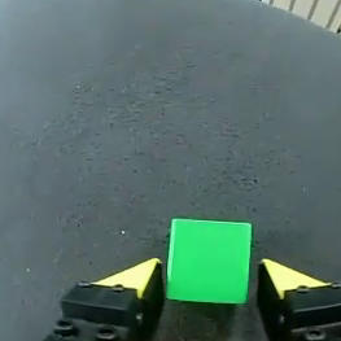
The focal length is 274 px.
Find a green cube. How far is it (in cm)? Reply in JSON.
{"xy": [210, 261], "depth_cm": 9.5}
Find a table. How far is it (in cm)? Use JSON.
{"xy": [172, 103], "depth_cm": 15.1}
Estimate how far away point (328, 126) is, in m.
0.149
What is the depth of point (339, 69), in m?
0.164
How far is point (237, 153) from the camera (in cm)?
14.1
